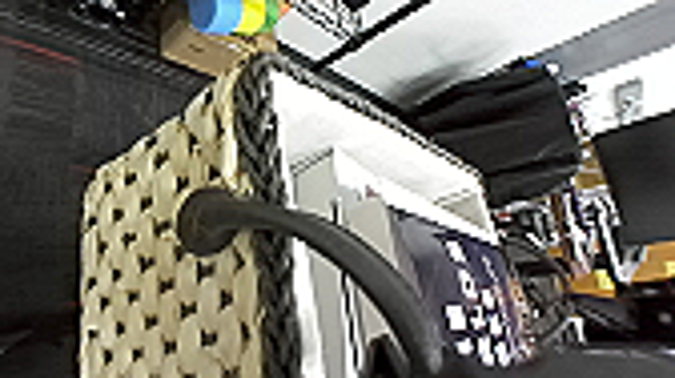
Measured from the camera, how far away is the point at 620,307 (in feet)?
1.24

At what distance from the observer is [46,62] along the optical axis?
886 millimetres

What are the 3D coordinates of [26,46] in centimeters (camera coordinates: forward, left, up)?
(85.8, 73.5, 36.6)

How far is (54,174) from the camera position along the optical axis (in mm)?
842

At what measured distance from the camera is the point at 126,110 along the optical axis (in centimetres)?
101.7

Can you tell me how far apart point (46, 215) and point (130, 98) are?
1.315 ft

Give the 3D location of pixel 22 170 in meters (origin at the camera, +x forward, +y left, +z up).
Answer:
(0.796, 0.691, 0.062)

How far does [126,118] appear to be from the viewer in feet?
3.32

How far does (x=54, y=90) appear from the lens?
2.906 ft

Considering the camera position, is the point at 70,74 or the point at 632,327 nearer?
the point at 632,327

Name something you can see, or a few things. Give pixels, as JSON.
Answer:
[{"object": "cream woven basket", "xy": [162, 291]}, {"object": "dark loop handle", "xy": [303, 235]}]

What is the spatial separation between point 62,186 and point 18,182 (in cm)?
8.0

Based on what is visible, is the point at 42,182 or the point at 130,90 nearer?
the point at 42,182

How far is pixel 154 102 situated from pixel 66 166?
1.074ft

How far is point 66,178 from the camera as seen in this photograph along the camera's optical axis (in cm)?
85.9

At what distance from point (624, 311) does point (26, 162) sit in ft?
3.62

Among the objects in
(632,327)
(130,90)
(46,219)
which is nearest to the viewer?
(632,327)

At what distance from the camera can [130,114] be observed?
1.02 metres
